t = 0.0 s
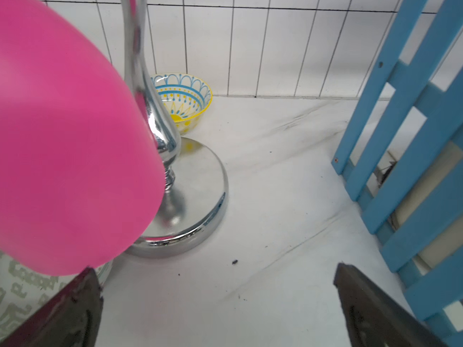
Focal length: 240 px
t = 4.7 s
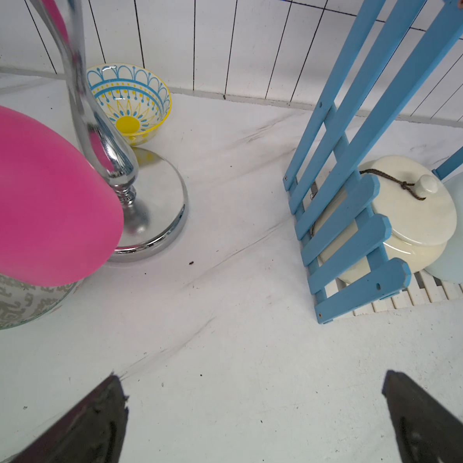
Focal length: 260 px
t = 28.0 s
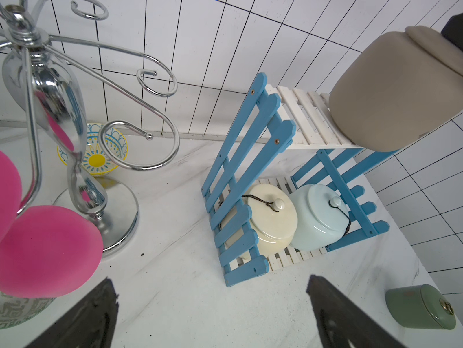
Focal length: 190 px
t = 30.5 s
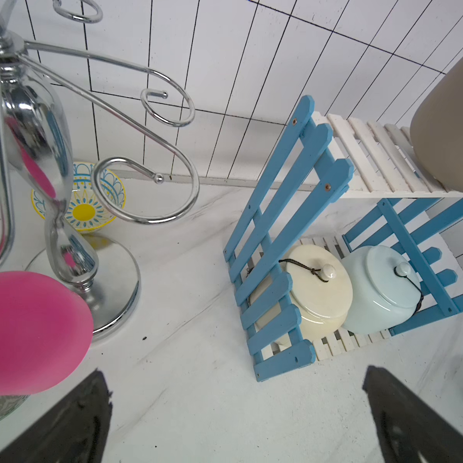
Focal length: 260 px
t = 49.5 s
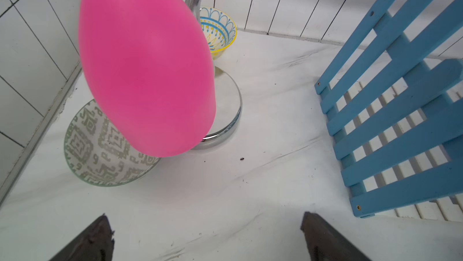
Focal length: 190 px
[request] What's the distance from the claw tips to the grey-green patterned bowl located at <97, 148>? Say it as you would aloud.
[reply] Twenty centimetres.
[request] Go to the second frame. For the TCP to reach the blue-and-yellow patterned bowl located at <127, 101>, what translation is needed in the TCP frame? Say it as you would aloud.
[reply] Eighteen centimetres to the left, eight centimetres up, thirty-six centimetres forward.
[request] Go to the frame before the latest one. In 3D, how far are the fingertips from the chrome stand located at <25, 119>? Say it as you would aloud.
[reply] Seventeen centimetres.
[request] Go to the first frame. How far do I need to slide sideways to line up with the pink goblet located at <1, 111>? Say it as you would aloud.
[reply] Six centimetres to the left.
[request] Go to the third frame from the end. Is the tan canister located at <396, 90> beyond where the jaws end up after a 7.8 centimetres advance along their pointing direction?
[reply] Yes.
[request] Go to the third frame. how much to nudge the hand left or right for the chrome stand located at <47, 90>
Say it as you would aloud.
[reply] Thirteen centimetres to the left.
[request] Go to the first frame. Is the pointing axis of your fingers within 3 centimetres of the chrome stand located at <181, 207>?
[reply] No.
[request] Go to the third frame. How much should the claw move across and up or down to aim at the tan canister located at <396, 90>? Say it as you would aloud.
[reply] Nineteen centimetres to the right, seven centimetres up.
